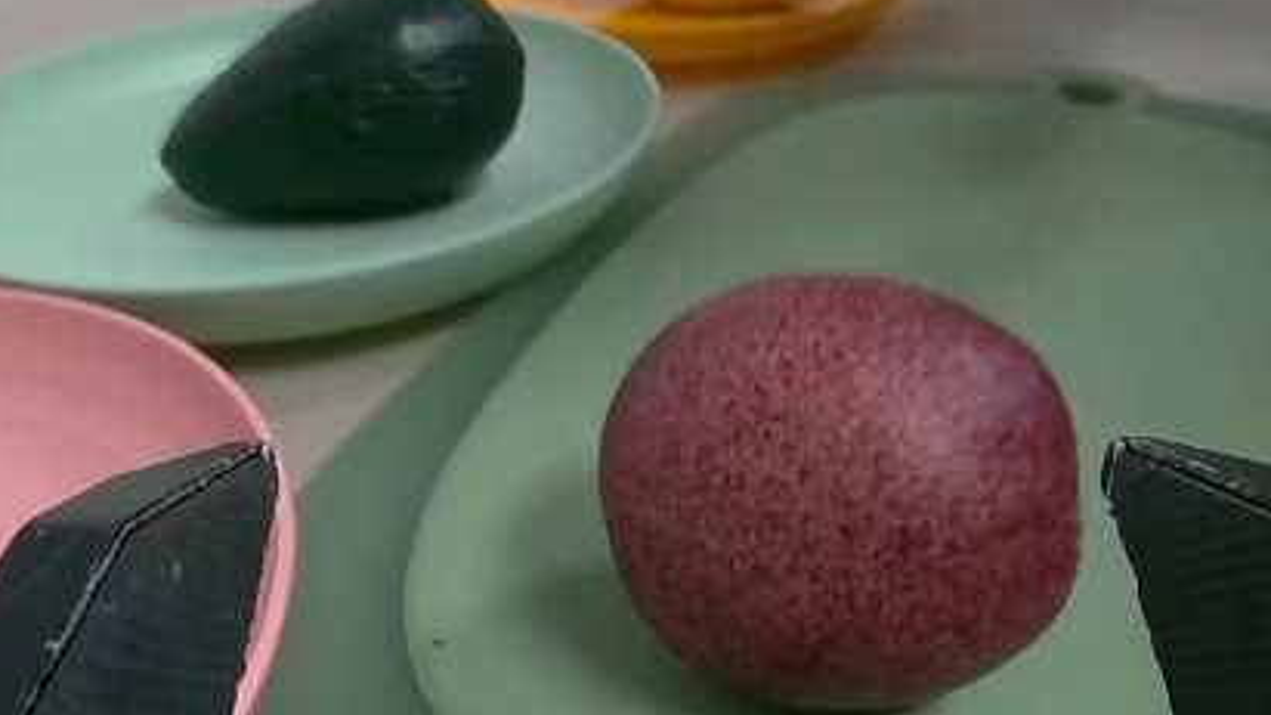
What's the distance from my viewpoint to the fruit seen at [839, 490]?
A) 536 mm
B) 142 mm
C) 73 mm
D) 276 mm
B)
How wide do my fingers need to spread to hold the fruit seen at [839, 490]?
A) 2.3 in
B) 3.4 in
A)
